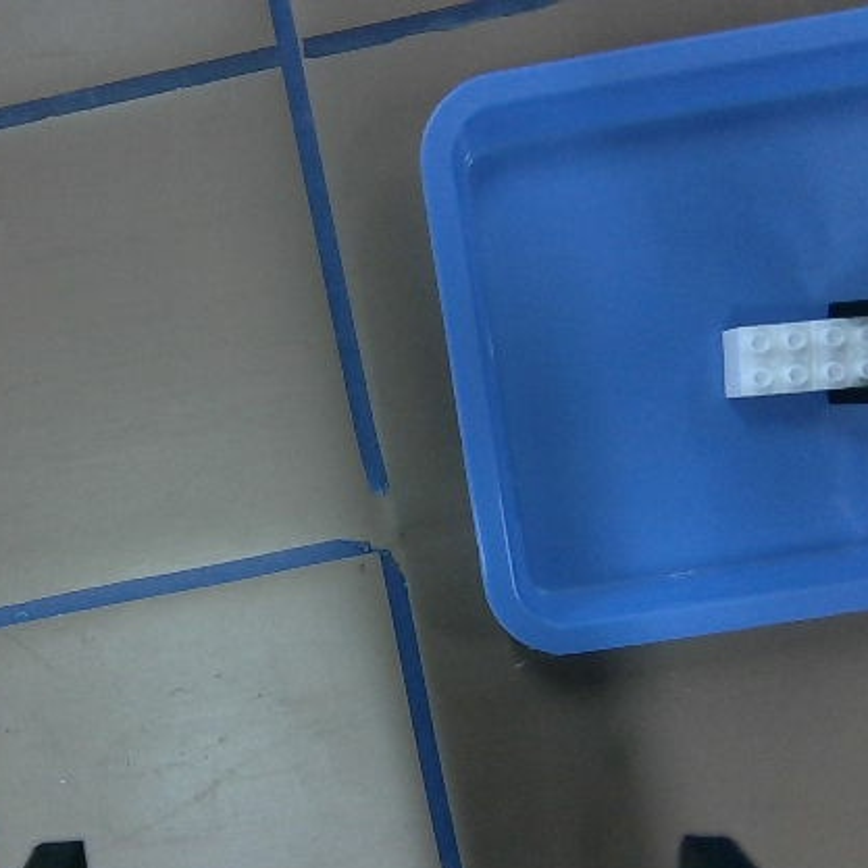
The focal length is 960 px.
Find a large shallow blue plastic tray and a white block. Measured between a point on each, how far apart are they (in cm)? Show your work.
Large shallow blue plastic tray: pixel (633, 202), depth ≈ 45.9 cm
White block: pixel (814, 354), depth ≈ 44.2 cm
Offset across the image ≈ 10.8 cm
Depth offset = 45.9 − 44.2 = 1.7 cm
Distance = √(offset across the image² + depth offset²) = √(10.8² + 1.7²) = 10.9 cm
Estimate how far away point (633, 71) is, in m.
0.42
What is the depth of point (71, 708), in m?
0.49
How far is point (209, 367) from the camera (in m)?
0.47
